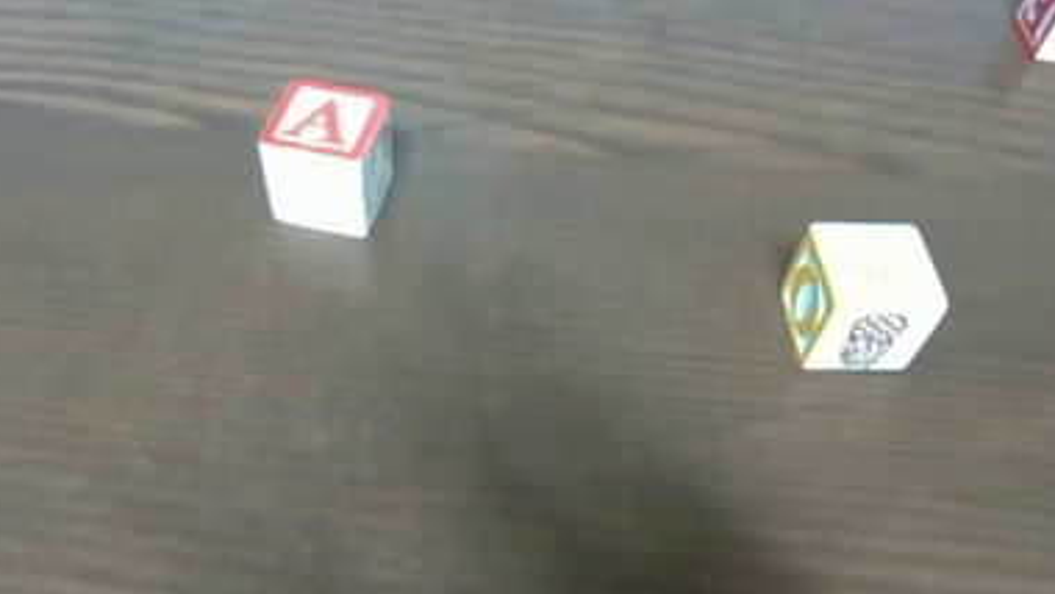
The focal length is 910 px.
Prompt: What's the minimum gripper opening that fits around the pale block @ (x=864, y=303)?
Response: About 0.043 m

